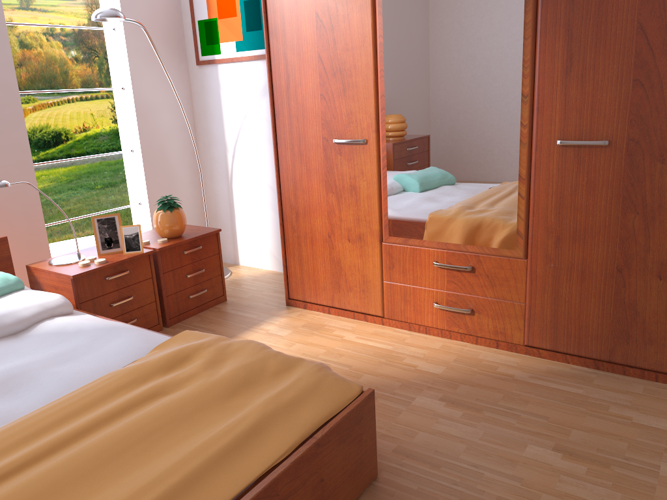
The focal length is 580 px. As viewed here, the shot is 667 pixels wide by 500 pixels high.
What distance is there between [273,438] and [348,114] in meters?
1.66

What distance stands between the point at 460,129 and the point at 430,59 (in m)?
0.31

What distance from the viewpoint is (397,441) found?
76.0 inches

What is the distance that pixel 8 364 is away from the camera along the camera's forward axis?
1950 millimetres

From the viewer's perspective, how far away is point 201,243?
312 cm

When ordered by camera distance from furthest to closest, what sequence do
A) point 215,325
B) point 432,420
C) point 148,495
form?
point 215,325 > point 432,420 > point 148,495

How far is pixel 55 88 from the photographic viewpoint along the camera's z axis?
486 cm

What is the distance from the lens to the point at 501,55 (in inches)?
87.3

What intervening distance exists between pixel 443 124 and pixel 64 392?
5.66 ft

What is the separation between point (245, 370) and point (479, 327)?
4.08ft

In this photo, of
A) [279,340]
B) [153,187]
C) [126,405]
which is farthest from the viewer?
[153,187]

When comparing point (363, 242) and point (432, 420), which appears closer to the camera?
point (432, 420)

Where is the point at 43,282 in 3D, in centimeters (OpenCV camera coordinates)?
(-133, 15, 265)

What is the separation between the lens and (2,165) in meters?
2.89

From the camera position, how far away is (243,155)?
12.2 ft

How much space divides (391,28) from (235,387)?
5.33ft

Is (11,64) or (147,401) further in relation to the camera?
(11,64)

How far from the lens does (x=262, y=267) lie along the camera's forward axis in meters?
3.88

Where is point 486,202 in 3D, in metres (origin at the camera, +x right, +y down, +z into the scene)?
(0.64, -0.20, 2.40)

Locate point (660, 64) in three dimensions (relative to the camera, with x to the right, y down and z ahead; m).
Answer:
(1.10, -0.62, 1.94)

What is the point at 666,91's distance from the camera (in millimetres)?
1950

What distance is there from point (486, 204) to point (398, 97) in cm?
60

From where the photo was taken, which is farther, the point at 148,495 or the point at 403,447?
the point at 403,447
